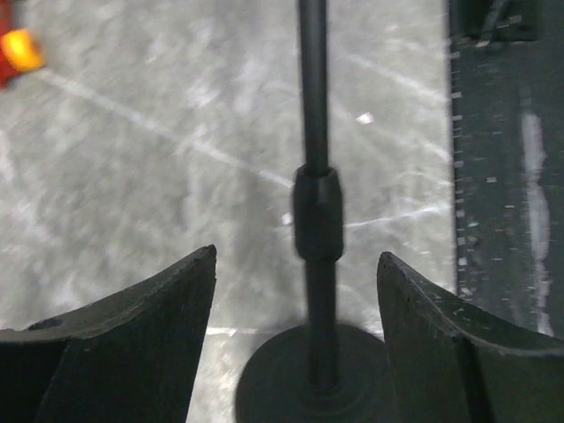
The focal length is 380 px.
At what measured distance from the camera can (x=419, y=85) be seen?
0.321m

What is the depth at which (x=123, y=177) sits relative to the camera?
0.994ft

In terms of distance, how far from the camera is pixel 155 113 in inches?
12.33

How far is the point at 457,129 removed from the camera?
0.313 meters

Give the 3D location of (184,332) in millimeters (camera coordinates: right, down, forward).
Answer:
(-28, 35, 114)

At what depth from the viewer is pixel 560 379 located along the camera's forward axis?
0.043 m

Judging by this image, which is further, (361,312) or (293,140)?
(293,140)

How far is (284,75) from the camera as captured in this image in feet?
1.053

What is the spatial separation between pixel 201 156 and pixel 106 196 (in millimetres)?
77

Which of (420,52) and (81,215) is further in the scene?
(420,52)

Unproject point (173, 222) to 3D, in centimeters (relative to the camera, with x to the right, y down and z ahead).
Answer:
(-8.1, 0.8, 29.7)

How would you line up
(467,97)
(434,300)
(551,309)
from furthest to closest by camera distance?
(467,97)
(551,309)
(434,300)

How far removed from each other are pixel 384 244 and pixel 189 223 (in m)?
0.151

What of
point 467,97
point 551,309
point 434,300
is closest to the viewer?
point 434,300

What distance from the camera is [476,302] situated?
11.24 inches

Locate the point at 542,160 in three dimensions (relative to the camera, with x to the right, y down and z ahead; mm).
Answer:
(220, -44, 305)

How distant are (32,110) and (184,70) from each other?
0.120 metres

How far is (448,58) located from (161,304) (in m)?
0.330

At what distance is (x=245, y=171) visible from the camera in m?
0.305

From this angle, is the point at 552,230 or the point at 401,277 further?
the point at 552,230

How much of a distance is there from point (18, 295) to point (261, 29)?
0.912 ft

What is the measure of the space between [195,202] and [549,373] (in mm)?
275

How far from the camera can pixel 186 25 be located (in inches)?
12.94
